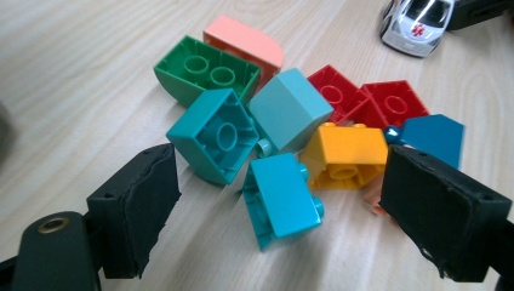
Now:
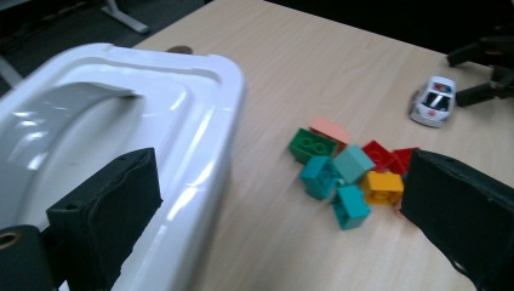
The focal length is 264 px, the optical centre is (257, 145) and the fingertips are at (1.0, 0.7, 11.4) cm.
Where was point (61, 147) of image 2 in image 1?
out of view
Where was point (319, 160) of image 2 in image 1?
[214, 100]
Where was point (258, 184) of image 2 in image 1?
[87, 153]
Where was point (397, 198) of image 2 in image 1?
[371, 177]
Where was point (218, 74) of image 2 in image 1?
out of view
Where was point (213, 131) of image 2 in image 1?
out of view
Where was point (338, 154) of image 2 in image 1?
[262, 88]
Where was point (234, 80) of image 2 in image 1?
out of view
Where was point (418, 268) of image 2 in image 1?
out of view
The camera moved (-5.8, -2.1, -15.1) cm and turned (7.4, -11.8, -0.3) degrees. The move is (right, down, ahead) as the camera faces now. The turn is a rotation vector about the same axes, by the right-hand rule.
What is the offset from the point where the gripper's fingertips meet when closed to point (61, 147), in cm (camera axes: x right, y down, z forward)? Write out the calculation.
Same point in image 1: out of view, so can't triangulate
Estimated depth ~ 16.4 cm
Right of the camera = (x - centre x) * depth / focal length = (61 - 257) * 16.4 / 264 = -12.2 cm
Down from the camera = (y - centre y) * depth / focal length = (147 - 145) * 16.4 / 264 = 0.1 cm
From the fingertips = (right, down, depth) - fingertips = (-12.2, 0.1, 16.4) - (1.0, 0.7, 11.4) = (-13.2, -0.6, 5.0) cm
Between the fingers? no
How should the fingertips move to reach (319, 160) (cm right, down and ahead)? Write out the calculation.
Same point in image 1: (214, 100)
Lens distortion: small
Corrected for the turn = (214, 100) rotated by (-7.4, 11.8, 0.3) degrees = (269, 135)
Parallax in x = 269 - 319 = -50 px
Pixels from centre = 269 - 257 = 12 px
Depth = (focal length * move right - pixels from centre * move ahead) / parallax = (264 * (-5.8) - 12 * (-15.1)) / (-50) = (-1531.2 - (-181.2)) / (-50) = -1350 / (-50) = 27.0 cm
Right of the camera = (x - centre x) * depth / focal length = (319 - 257) * 27.0 / 264 = 6.3 cm
Down from the camera = (y - centre y) * depth / focal length = (160 - 145) * 27.0 / 264 = 1.5 cm
From the fingertips = (right, down, depth) - fingertips = (6.3, 1.5, 27.0) - (1.0, 0.7, 11.4) = (5.3, 0.8, 15.6) cm
Between the fingers? no
